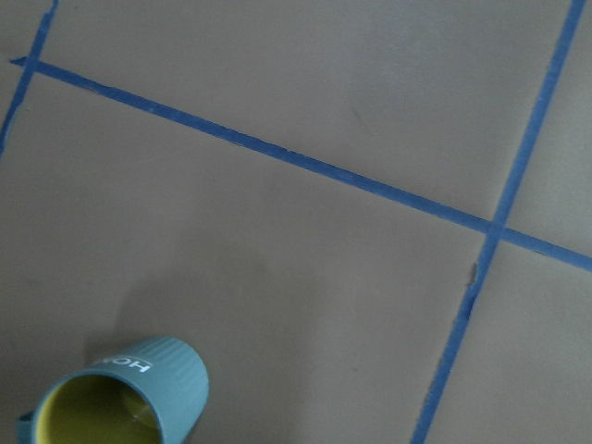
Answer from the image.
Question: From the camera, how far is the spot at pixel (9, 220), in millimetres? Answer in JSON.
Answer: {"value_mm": 357}

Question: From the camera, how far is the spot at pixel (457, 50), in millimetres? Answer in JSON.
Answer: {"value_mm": 332}

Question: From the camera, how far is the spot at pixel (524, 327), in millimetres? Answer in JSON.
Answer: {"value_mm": 324}

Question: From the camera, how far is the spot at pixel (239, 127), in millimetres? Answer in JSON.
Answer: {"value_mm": 344}

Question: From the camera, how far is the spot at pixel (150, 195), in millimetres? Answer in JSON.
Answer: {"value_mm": 348}

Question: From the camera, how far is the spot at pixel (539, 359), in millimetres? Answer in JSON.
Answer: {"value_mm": 322}

